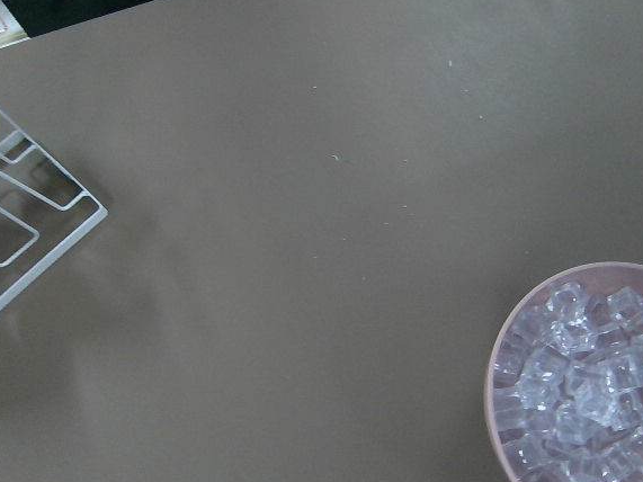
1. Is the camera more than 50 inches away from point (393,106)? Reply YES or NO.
NO
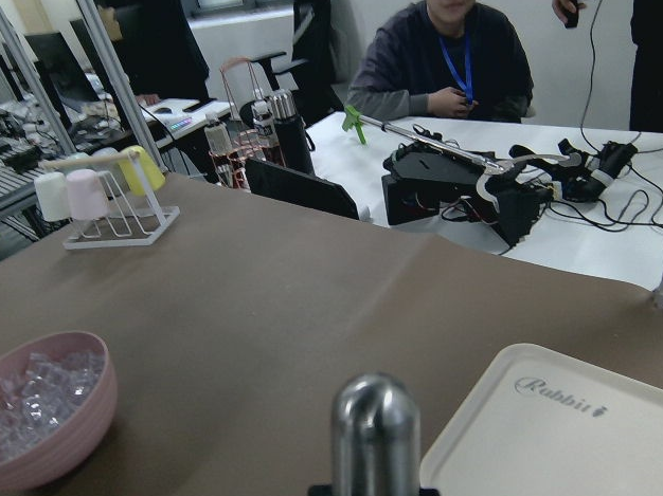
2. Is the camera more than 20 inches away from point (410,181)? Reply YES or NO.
YES
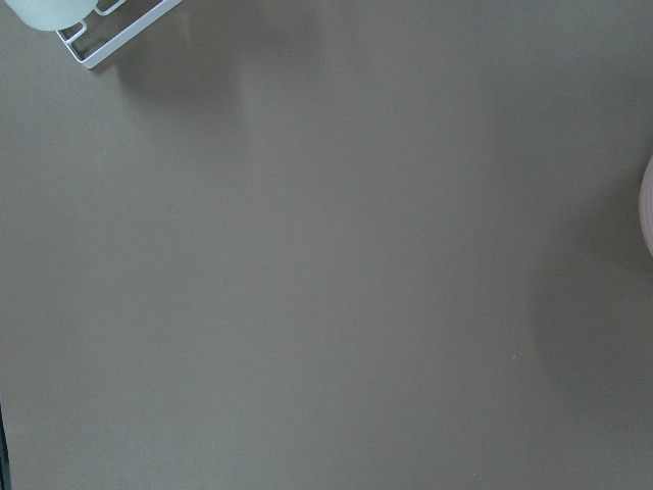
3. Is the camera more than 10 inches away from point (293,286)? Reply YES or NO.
YES
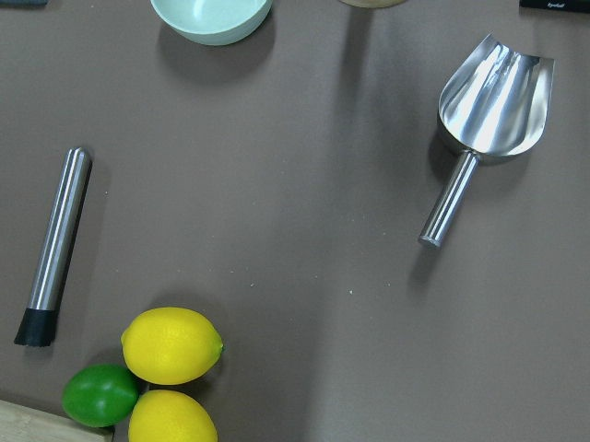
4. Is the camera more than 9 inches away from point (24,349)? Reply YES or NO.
YES
